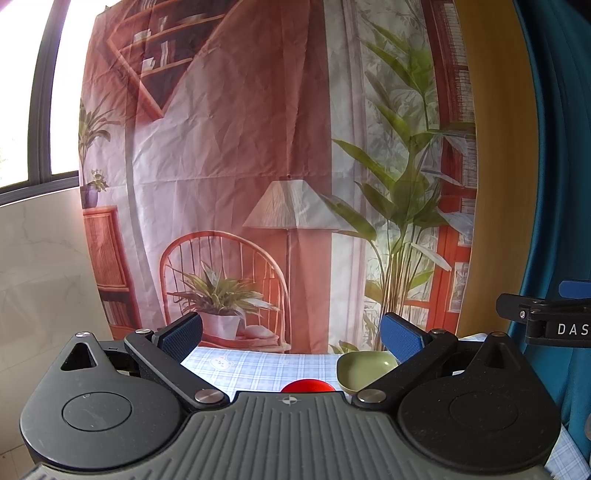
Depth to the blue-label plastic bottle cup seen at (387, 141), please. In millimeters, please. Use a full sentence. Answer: I don't see the blue-label plastic bottle cup anywhere in the frame.
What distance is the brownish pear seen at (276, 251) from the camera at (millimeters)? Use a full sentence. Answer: I can't spot any brownish pear.
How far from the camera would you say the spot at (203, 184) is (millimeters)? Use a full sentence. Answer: The spot at (203, 184) sits 685 mm from the camera.
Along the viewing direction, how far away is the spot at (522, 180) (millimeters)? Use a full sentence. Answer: In this image, the depth of the spot at (522, 180) is roughly 509 mm.
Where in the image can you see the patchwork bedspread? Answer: No patchwork bedspread in view, so I can't say.
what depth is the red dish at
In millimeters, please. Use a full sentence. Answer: The distance between the lens and the red dish is 515 mm.
